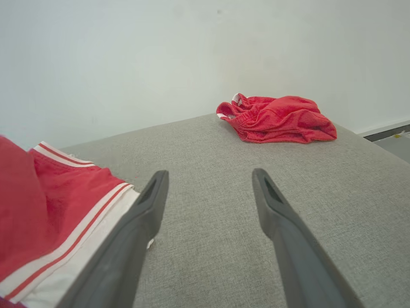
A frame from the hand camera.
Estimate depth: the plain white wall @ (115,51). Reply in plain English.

In camera coordinates, the plain white wall @ (115,51) has a depth of 54.7 centimeters.

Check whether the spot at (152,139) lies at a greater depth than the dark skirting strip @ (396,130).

nope

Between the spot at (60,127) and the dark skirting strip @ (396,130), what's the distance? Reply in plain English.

The 3D distance between the spot at (60,127) and the dark skirting strip @ (396,130) comes to 123.6 centimeters.

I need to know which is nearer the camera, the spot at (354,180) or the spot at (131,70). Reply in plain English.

Comparing the spot at (354,180) with the spot at (131,70), the nearer to the camera is the spot at (354,180).

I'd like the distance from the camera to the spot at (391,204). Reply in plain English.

The camera sees the spot at (391,204) at a depth of 20.2 centimeters.

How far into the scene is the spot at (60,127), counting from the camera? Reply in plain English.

The z-distance from the camera to the spot at (60,127) is 59.5 centimeters.

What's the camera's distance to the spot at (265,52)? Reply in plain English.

The spot at (265,52) has a depth from the camera of 61.4 centimeters.

